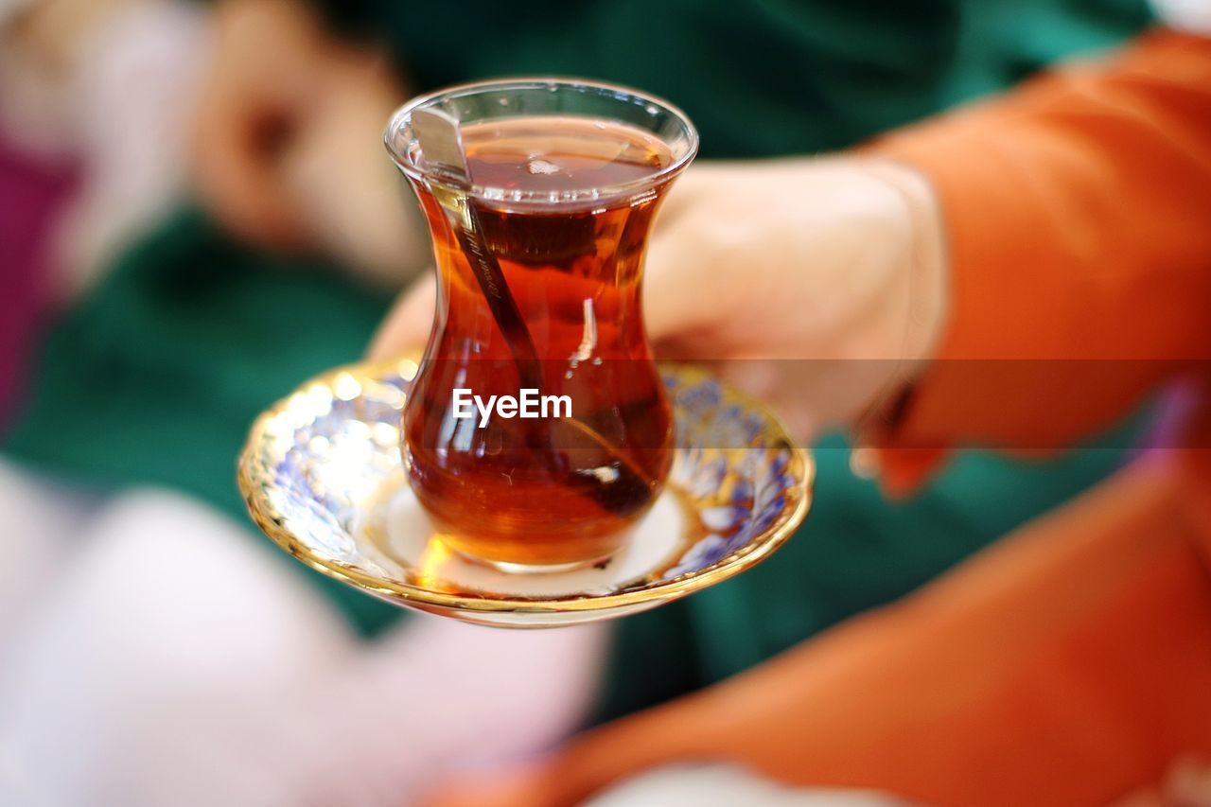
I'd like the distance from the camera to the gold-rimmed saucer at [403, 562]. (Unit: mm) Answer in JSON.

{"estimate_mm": 329}

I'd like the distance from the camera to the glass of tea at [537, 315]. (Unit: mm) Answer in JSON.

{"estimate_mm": 314}

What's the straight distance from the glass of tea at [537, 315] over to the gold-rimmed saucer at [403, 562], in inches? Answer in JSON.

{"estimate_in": 2.1}

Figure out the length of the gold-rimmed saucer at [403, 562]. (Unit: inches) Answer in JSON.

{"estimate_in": 4.3}

